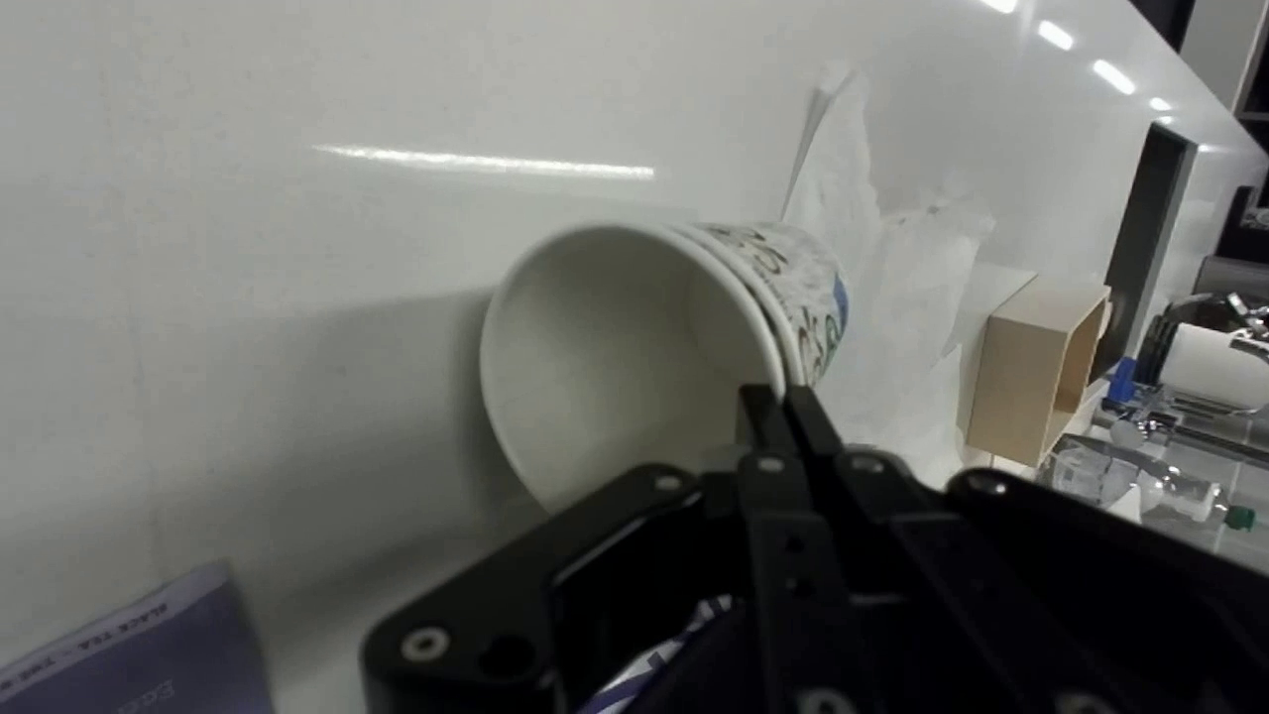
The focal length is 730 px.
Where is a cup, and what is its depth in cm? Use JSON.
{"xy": [649, 315], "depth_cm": 23.8}
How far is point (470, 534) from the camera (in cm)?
24.2
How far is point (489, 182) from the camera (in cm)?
21.0
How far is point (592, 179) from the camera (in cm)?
23.9
